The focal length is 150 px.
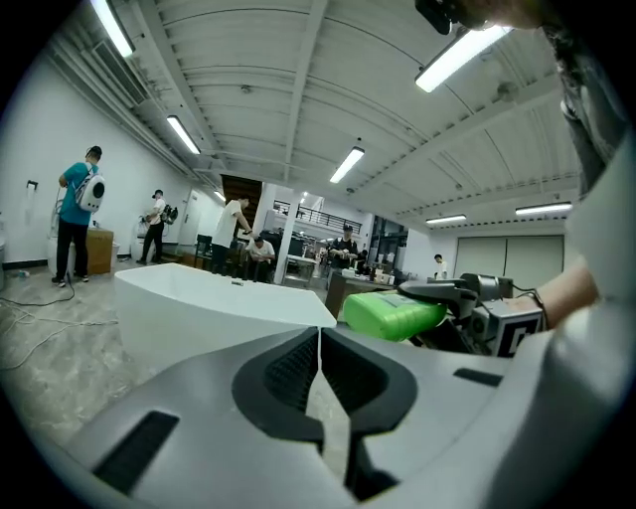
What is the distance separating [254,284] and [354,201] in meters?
4.043

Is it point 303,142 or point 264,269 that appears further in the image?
point 264,269

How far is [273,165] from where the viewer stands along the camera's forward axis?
3.476m

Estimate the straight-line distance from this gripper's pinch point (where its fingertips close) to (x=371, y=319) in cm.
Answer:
5.8

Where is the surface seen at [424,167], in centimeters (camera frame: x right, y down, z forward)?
(202.6, -162.4, 221.5)

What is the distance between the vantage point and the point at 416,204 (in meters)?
3.739

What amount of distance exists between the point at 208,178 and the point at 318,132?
13.516 feet

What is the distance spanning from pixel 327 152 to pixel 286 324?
3.081 metres

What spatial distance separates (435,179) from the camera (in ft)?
7.918

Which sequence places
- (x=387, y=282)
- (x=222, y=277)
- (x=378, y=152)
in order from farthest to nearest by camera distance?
1. (x=378, y=152)
2. (x=387, y=282)
3. (x=222, y=277)

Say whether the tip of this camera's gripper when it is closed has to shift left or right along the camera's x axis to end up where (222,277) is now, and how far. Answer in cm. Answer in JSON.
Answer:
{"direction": "left", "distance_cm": 89.6}

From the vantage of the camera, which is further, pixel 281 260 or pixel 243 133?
pixel 281 260

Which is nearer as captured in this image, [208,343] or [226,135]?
[208,343]

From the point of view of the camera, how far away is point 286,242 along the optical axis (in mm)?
3924

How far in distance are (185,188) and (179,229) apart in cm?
140.3

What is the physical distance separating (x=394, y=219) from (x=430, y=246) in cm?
208.4

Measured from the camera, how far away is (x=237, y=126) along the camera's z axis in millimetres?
2100

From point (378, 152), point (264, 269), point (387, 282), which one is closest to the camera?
point (387, 282)

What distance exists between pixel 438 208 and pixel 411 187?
1191mm

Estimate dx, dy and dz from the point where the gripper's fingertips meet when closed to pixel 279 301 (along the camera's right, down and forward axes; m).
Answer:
(-0.273, 0.290, 0.923)

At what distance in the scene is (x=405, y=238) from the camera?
5.841 metres

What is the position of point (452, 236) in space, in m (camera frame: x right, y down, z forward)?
(5.032, -0.666, 4.404)

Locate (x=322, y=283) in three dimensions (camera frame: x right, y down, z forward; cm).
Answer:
(17.0, 86.6, 428.6)

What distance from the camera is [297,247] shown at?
428.6cm

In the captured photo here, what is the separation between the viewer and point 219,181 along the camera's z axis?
4568 mm

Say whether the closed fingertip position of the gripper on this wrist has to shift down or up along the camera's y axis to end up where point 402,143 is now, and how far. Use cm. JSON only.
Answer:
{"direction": "up", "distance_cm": 181.5}

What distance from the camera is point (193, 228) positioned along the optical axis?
4881 mm
